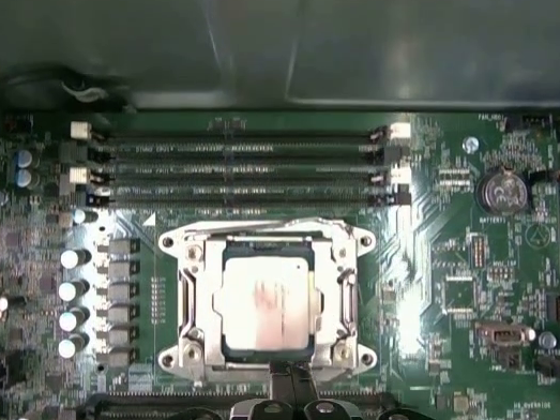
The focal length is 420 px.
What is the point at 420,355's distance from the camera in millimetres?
203

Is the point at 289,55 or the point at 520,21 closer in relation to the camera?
the point at 520,21

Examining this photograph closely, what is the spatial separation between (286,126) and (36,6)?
0.115 meters

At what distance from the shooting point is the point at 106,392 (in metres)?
0.195

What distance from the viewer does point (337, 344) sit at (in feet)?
0.644

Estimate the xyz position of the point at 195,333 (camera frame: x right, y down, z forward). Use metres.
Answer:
(-0.040, 0.058, 0.196)

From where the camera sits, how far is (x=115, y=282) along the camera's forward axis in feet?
0.637

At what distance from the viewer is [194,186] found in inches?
7.88

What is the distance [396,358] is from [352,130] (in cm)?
11.1

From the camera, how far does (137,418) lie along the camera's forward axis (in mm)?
192

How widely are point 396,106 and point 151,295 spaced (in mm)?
147

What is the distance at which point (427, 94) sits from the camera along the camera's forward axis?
19.2 cm

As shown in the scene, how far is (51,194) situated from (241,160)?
93mm

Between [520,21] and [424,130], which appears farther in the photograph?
[424,130]

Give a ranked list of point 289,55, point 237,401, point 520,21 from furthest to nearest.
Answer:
point 237,401, point 289,55, point 520,21

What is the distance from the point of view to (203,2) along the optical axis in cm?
11.5

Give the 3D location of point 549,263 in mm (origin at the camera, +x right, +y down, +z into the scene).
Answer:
(131, 26, 209)

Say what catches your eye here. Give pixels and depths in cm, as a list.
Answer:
- cpu cover (197, 303): 19.4 cm
